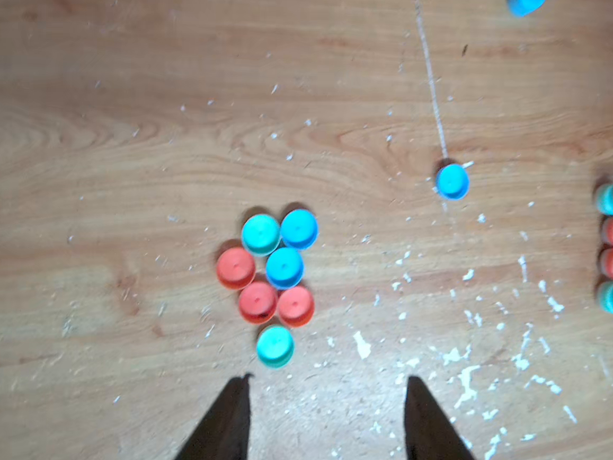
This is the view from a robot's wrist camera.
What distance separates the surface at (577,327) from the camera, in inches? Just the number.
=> 12.3
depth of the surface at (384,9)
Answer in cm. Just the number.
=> 26.2
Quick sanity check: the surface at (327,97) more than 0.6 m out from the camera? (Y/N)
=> N.
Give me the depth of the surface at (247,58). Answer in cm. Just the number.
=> 24.5
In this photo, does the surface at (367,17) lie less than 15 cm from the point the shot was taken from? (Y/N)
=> N.
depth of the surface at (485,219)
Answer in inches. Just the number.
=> 11.4
